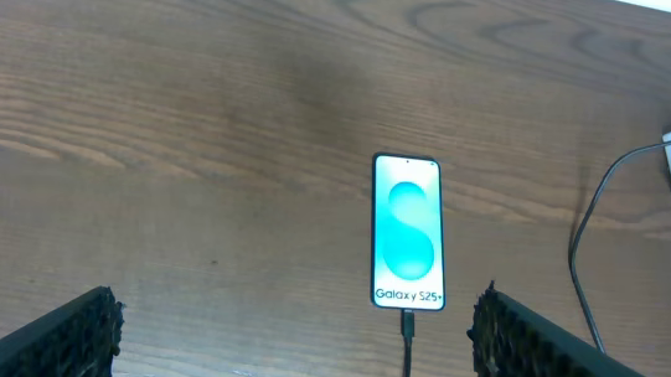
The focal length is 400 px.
**Euclidean distance, fingertips → the phone at x=409, y=287?**
Approximately 33.3 cm.

